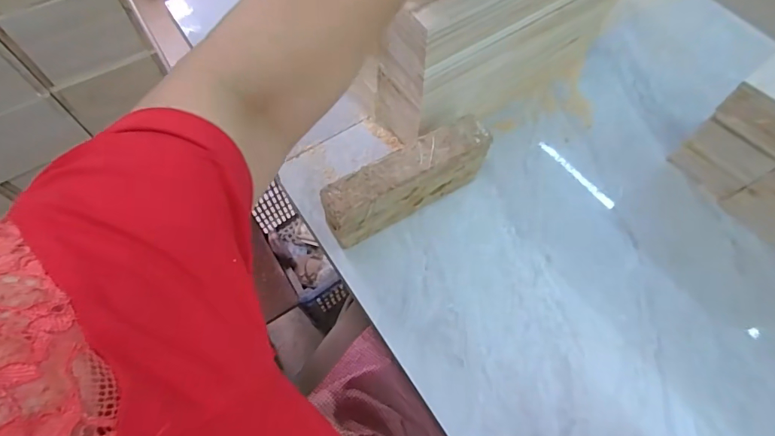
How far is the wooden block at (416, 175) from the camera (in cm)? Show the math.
Endpoints: (326, 221), (491, 138)
Physical span: about 22.5 cm
Apparent span = sqrt((491 - 326)^2 + (221 - 138)^2) = 185 px
Focal length: about 430 px
Distance = focal length * physical span / apparent span = 430 * 22.5 / 185 = 52.3 cm
